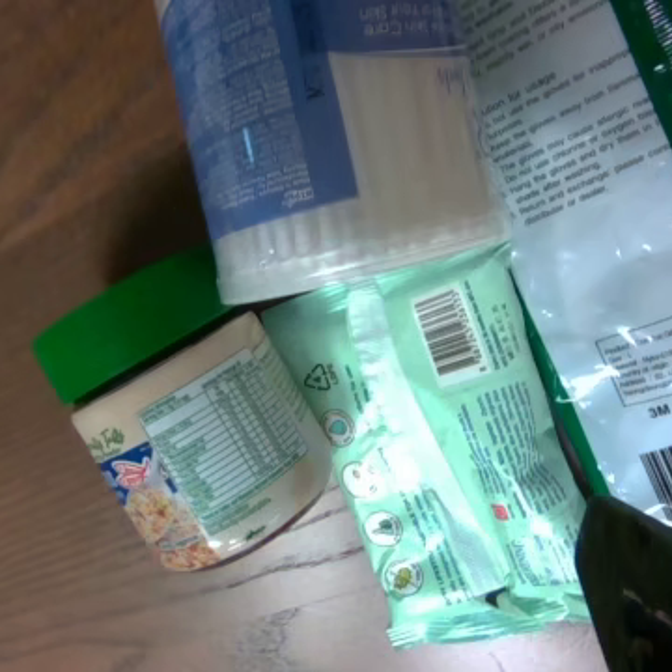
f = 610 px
- Please say if the green-lidded jar is on the left or right of the tool.
- left
- Robot self-check: advance 90 millimetres in gripper direction; still short of the green-lidded jar? Yes or no?
- no
